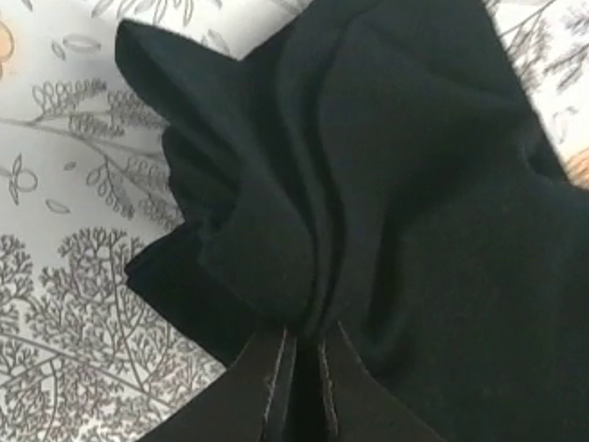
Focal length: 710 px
1. How far is the point at (x=376, y=272) to the point at (x=392, y=272)? I need it in inches.
0.2 in
2. How far is the point at (x=395, y=263) to the point at (x=410, y=54)? I need it in inches.
2.4 in
3. How far is the point at (x=403, y=266) to the point at (x=422, y=333)? I need it in inches.
0.9 in
4. distance camera the point at (x=395, y=263)
I need it in inches.
8.0 in
5. Guess how far the point at (x=422, y=333) is from the lens. I need it in inches.
8.2 in
6. Quick one: depth of the point at (x=392, y=272)? I need it in inches.
8.0 in
7. Estimate the camera's range to the point at (x=376, y=272). I need it in inches.
8.0 in
8. Give the depth of the point at (x=403, y=266) relative to the camera. I need it in inches.
8.0 in
